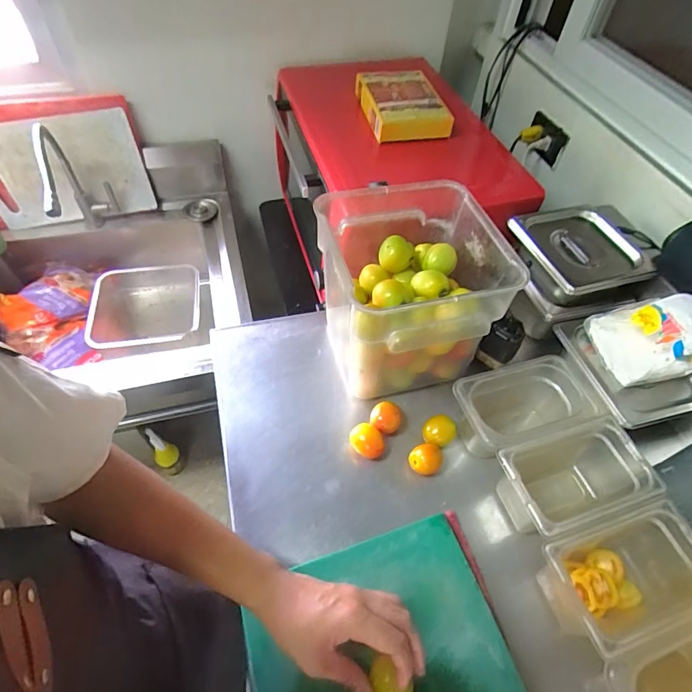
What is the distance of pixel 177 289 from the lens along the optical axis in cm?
103.8

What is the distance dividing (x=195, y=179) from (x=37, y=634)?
1.078 meters

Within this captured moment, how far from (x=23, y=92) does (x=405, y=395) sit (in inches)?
42.00

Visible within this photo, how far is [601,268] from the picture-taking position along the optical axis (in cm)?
64.5

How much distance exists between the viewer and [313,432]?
612 mm

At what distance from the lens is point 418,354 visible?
567mm

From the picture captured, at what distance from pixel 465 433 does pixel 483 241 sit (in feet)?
0.876

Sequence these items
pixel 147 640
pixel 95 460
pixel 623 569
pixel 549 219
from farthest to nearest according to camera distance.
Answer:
pixel 549 219 → pixel 623 569 → pixel 147 640 → pixel 95 460

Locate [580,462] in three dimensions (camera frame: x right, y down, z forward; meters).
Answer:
(0.327, 0.164, 0.600)

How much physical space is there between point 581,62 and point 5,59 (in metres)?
1.268

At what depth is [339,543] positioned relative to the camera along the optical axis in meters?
0.524

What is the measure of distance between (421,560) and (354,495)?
0.370 ft

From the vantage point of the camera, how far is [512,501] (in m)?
0.544

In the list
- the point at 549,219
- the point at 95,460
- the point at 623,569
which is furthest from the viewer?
the point at 549,219

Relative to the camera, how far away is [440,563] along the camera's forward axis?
1.653 feet

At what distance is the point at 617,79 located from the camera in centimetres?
85.3

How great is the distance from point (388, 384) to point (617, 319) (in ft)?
1.059

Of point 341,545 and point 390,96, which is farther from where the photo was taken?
point 390,96

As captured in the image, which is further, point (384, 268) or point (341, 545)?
point (384, 268)

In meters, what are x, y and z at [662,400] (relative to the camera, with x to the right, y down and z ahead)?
(0.429, 0.075, 0.582)

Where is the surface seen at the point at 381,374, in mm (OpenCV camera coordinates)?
(50, 40, 594)

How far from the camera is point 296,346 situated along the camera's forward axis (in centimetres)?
70.1
